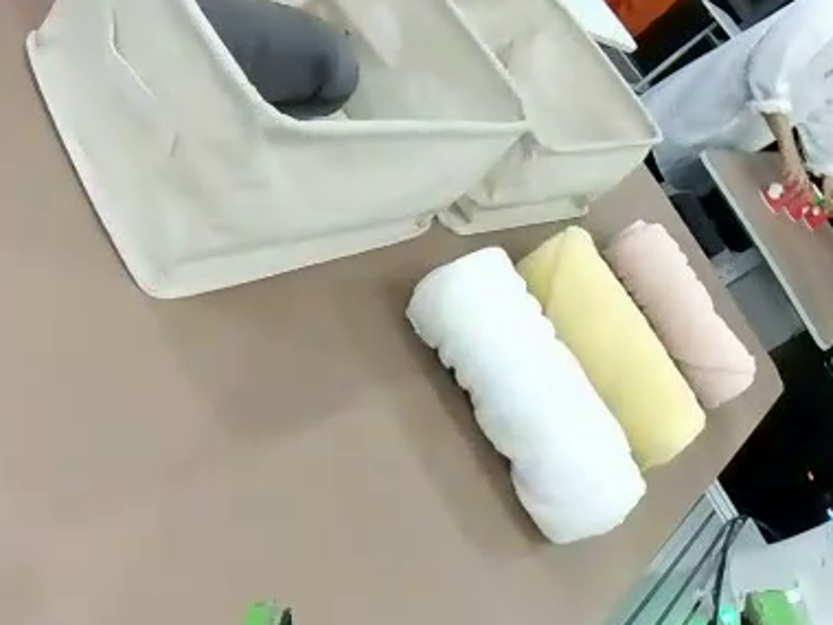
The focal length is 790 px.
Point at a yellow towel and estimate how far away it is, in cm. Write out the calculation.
Position in the image: (588, 308)
Edge pixels: (548, 240), (679, 450)
Size in the image = sqrt((679 - 548)**2 + (450 - 240)**2) = 248 px
Real size ~ 20.7 cm
Distance = focal length * real size / size in the image = 790 * 20.7 / 248 = 65.9 cm
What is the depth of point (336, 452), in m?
0.456
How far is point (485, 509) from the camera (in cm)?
52.5
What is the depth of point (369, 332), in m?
0.528
